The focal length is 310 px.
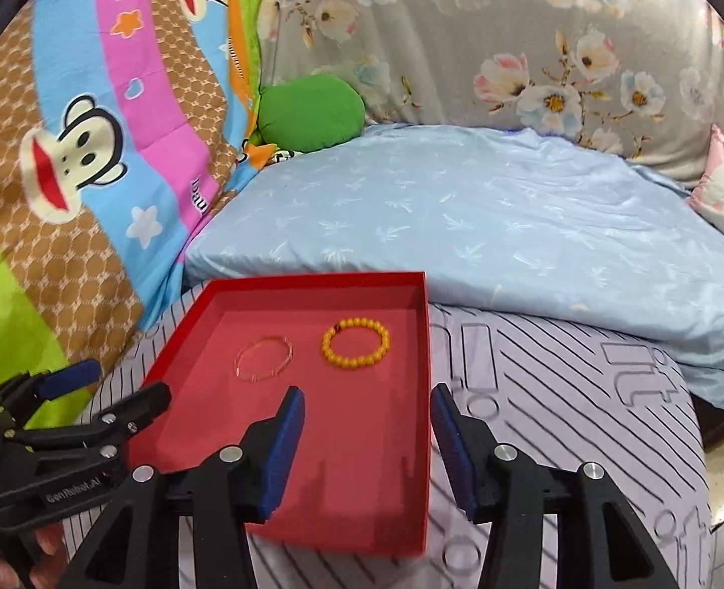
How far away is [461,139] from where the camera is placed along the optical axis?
787mm

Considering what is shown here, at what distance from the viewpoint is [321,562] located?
14.2 cm

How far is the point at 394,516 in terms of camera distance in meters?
0.164

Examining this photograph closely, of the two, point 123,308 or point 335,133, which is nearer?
point 123,308

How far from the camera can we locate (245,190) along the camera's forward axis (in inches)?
23.87

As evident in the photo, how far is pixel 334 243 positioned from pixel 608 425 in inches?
13.93

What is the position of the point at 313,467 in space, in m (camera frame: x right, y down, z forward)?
(-0.036, 0.125, 0.199)

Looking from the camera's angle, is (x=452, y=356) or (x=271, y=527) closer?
(x=271, y=527)

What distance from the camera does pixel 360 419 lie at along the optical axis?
0.751 ft

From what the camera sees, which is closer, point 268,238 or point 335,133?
point 268,238

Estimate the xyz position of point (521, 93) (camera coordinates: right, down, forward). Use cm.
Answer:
(48.2, -63.1, 71.8)

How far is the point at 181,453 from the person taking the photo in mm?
211

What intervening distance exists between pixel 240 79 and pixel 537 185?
72.4cm

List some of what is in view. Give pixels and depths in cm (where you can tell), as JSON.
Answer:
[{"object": "shallow red tray", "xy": [417, 481]}, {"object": "lilac striped sheet", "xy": [565, 406], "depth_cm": 20.6}, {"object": "yellow bead bracelet", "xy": [356, 342]}, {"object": "thin gold bangle", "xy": [263, 357]}]

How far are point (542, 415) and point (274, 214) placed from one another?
0.449 m

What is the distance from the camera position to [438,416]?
0.101 m

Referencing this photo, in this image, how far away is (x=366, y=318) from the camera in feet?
1.043

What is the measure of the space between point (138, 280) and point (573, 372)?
531mm
